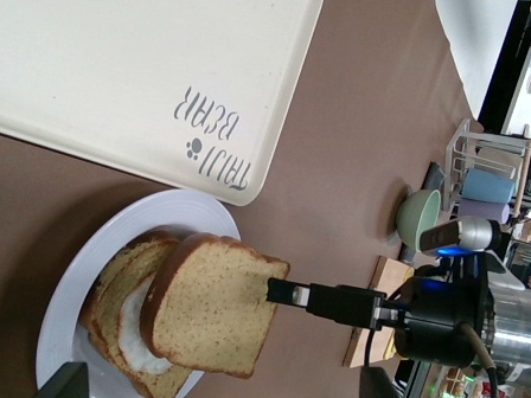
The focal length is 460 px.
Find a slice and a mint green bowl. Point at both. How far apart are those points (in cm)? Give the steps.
Slice: pixel (206, 316), depth ≈ 36.6 cm
Mint green bowl: pixel (420, 210), depth ≈ 89.4 cm
Gap in the image plane ≈ 37.3 cm
Depth gap = 89.4 − 36.6 = 52.8 cm
Total distance = √(gap in the image plane² + depth gap²) = √(37.3² + 52.8²) = 64.6 cm
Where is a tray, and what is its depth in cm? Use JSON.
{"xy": [138, 50], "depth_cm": 33.4}
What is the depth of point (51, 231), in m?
0.320
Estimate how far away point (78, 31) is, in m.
0.294
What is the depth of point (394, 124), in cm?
79.6
